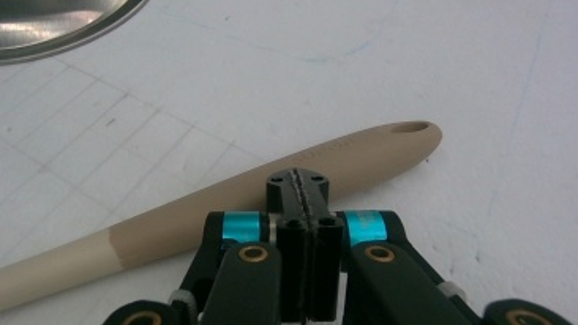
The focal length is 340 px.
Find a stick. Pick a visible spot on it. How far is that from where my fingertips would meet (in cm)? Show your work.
Where the fingertips would meet: at (286, 207), depth ≈ 11.2 cm
Stick: at (367, 156), depth ≈ 10.0 cm
Forward = object depth - fingertip depth = 10.0 - 11.2 = -1.2 cm
Right of the fingertips ≈ 2.3 cm
Down from the fingertips ≈ -1.5 cm
Distance = sqrt(forward^2 + right^2 + down^2) = sqrt((-1.2)^2 + 2.3^2 + (-1.5)^2) = 3.0 cm
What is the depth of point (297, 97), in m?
0.153
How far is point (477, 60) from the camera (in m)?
0.163
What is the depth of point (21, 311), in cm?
10.6
